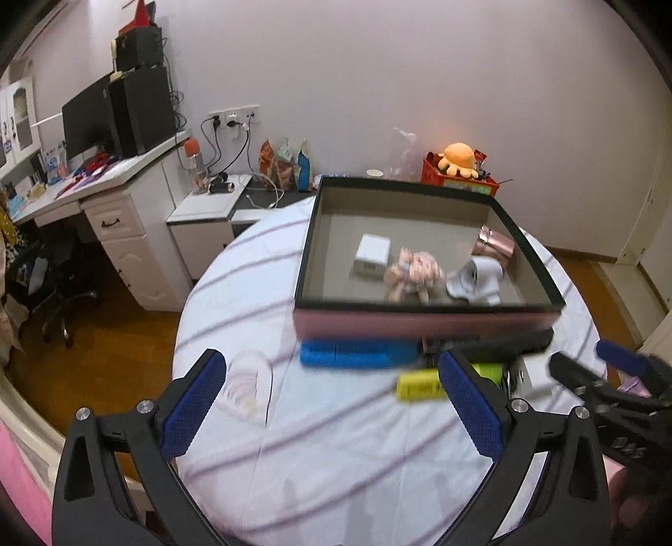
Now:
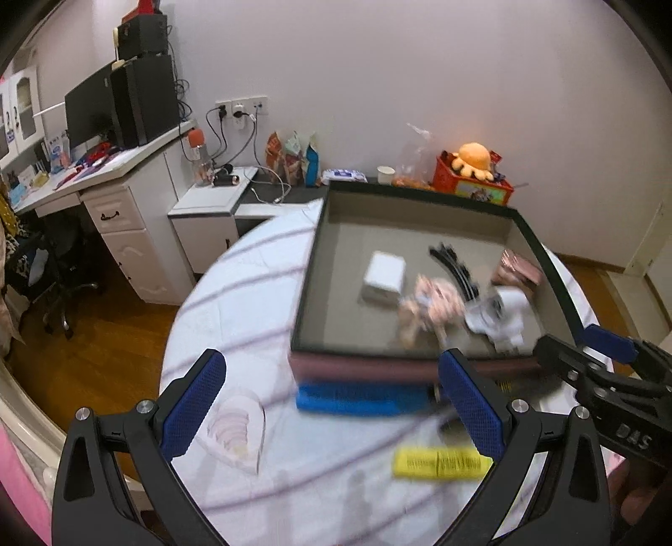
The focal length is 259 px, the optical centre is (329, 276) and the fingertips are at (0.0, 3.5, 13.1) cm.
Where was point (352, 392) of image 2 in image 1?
[350, 347]
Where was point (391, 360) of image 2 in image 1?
[383, 311]
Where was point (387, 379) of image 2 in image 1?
[380, 333]
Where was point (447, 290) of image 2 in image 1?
[427, 260]
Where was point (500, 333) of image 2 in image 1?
[478, 296]
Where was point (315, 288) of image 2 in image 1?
[313, 260]
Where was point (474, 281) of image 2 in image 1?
[453, 255]
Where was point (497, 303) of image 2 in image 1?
[474, 271]
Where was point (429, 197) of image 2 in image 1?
[412, 188]
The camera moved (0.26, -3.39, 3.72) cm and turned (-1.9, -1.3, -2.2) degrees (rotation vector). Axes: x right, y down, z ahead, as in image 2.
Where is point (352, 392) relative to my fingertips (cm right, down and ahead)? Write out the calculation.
In image 1: (350, 347)
Lens distortion: too large to triangulate
Depth ≈ 18.3 cm
Right of the camera ≈ 1.7 cm
Down from the camera ≈ 8.9 cm
From the fingertips = (right, down, depth) - fingertips = (1.7, 8.9, 18.3) - (0.0, 3.5, 13.1) = (1.7, 5.4, 5.2) cm
Between the fingers? no
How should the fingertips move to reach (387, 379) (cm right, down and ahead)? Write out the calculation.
In image 1: (380, 333)
Lens distortion: too large to triangulate
Depth ≈ 18.0 cm
Right of the camera ≈ 4.3 cm
Down from the camera ≈ 7.7 cm
From the fingertips = (right, down, depth) - fingertips = (4.3, 7.7, 18.0) - (0.0, 3.5, 13.1) = (4.3, 4.2, 4.9) cm
Between the fingers? no
